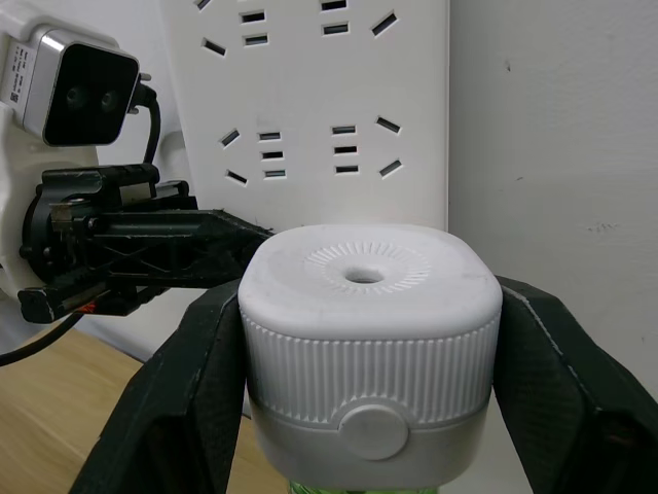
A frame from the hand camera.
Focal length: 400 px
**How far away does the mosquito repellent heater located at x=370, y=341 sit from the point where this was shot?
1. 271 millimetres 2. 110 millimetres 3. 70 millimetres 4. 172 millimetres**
3

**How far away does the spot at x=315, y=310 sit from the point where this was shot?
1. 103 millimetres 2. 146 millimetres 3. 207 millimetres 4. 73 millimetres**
4

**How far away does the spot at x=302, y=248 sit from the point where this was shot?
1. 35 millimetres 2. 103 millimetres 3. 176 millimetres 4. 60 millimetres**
2

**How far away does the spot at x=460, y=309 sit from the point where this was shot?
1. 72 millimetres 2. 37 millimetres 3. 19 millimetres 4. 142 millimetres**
1

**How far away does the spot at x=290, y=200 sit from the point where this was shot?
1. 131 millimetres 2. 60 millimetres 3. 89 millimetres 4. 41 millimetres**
1

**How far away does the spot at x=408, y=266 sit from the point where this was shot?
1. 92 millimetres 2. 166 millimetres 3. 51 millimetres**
1

